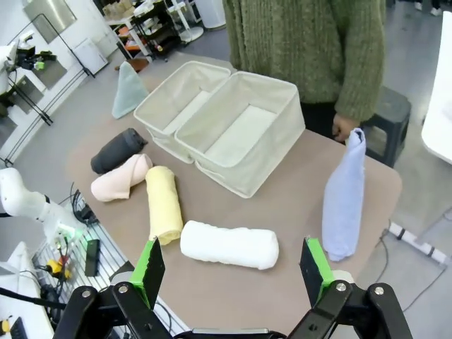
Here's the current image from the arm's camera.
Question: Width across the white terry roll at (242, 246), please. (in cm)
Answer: I'd estimate 7.7cm.

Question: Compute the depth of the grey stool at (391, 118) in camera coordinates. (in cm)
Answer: Somewhere near 114.5cm.

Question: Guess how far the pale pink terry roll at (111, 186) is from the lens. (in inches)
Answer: Approximately 29.1in.

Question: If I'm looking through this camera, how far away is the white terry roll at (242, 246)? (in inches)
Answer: 20.1in from the camera.

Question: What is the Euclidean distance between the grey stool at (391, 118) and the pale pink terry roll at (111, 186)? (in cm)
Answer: Roughly 133.8cm in a straight line.

